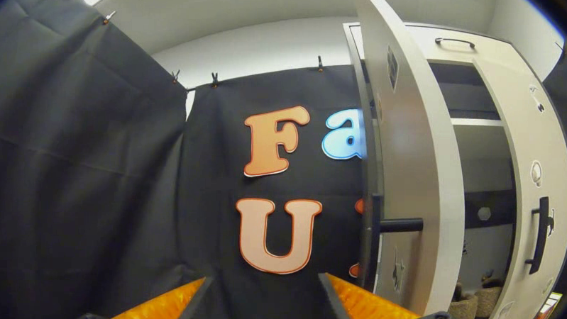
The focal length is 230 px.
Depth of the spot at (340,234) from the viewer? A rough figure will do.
Looks like 0.76 meters.
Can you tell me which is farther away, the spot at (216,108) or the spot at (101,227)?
The spot at (216,108) is deeper.
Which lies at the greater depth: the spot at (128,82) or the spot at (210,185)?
The spot at (210,185), it's more distant.
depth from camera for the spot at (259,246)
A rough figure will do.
Close to 0.80 meters.
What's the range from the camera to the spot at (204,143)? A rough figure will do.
Depth: 0.94 meters.
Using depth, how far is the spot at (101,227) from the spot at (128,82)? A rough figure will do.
~0.57 meters
